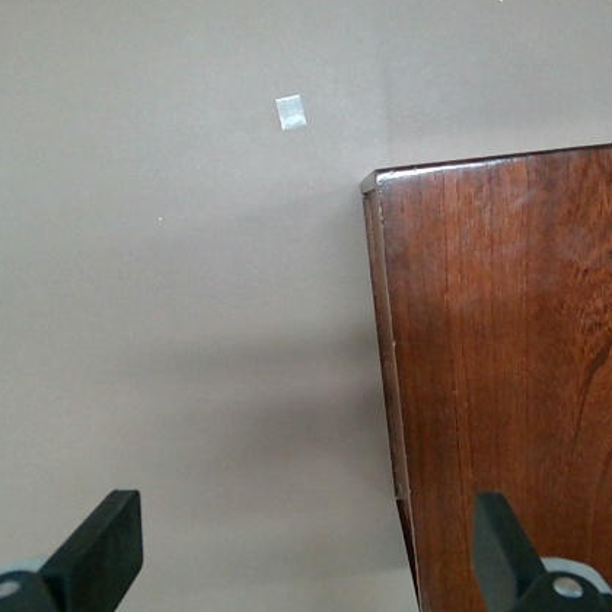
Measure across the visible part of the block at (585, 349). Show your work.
Actual size ~ 30.5 cm
Opposite edges: (565, 151), (610, 583)
Apparent size = sqrt((610 - 565)**2 + (583 - 151)**2) = 434 px
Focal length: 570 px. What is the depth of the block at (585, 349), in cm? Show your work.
Depth = focal length * actual size / apparent size = 570 * 30.5 / 434 = 40.1 cm
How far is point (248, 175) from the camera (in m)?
0.56
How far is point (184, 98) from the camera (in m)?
0.54
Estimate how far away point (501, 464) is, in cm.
38.4
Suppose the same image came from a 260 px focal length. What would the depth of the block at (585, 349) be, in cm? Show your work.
Depth = focal length * actual size / apparent size = 260 * 30.5 / 434 = 18.3 cm
